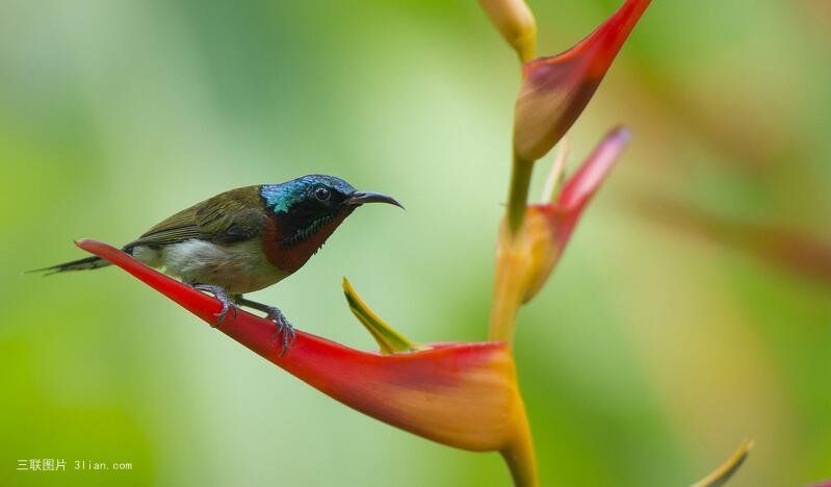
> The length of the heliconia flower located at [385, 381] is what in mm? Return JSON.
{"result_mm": 108}
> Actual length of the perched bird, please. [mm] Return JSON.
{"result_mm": 102}
